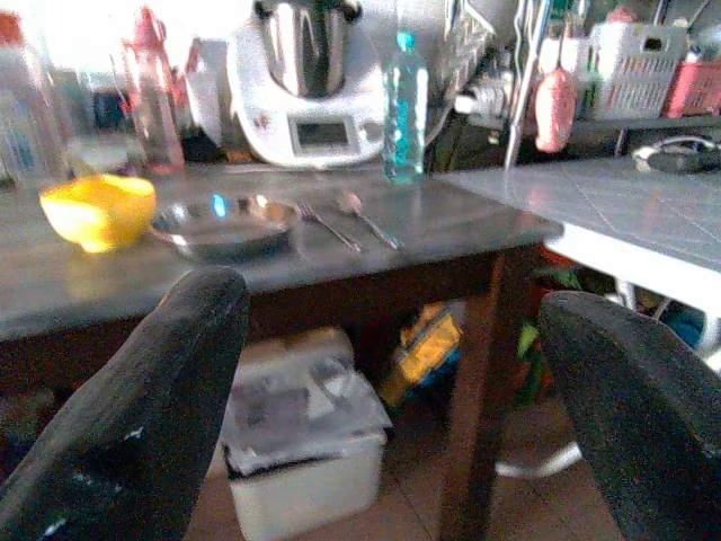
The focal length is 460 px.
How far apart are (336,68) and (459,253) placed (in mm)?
521

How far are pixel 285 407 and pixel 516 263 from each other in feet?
1.90

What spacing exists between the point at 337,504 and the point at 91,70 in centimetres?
102.0

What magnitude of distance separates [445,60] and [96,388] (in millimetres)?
1126

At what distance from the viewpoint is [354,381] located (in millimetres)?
986

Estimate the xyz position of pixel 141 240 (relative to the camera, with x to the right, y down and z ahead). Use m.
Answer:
(-0.247, -0.034, 0.504)

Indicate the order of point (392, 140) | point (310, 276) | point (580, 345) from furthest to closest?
point (392, 140) → point (310, 276) → point (580, 345)

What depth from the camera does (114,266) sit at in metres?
0.46

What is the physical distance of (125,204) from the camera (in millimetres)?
469

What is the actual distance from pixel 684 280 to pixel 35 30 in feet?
3.54

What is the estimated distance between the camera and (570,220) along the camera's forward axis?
1.960 feet

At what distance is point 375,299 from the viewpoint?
1.695 feet

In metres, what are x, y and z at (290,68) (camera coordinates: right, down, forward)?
(-0.138, -0.377, 0.842)

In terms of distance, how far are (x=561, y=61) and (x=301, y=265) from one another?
0.89 meters

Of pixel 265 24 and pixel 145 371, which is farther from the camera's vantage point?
pixel 265 24

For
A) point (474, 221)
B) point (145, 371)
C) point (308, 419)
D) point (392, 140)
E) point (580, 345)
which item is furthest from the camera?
point (308, 419)

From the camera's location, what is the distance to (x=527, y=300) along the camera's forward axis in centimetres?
63.5

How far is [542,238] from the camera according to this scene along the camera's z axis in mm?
566

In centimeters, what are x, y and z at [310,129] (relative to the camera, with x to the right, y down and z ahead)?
(-9.9, -26.1, 83.7)

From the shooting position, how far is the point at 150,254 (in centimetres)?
47.9

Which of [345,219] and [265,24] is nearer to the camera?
[345,219]

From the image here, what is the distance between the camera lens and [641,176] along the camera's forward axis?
0.85 meters
